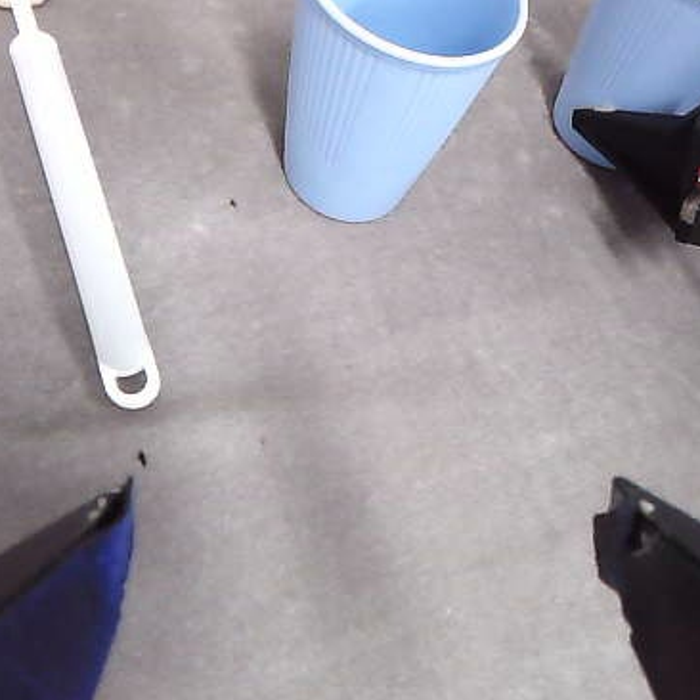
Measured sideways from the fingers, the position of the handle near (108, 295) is 9.4 centimetres left.
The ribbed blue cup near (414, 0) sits 26.9 centimetres from the gripper's fingertips.
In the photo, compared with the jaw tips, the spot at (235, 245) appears higher.
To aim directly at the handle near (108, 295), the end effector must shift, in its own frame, down.
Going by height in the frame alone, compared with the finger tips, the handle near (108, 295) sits higher.
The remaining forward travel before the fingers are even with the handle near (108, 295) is 18.3 centimetres.
